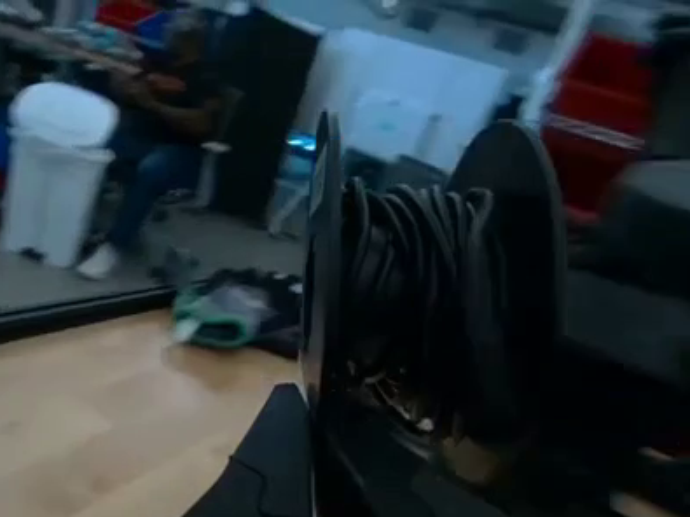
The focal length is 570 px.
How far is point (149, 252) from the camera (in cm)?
329.2
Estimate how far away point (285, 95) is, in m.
4.14
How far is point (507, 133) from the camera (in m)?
0.12
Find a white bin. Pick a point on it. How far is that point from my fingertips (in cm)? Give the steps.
Where the fingertips would meet: at (316, 417), depth ≈ 11.0 cm
White bin: at (63, 119), depth ≈ 253.1 cm
Forward = object depth − fingertip depth = 253.1 − 11.0 = 242.1 cm
Right of the fingertips ≈ -91.0 cm
Down from the fingertips ≈ -91.5 cm
Total distance = √(forward² + right² + down²) = √(242.1² + (-91.0)² + (-91.5)²) = 274.3 cm
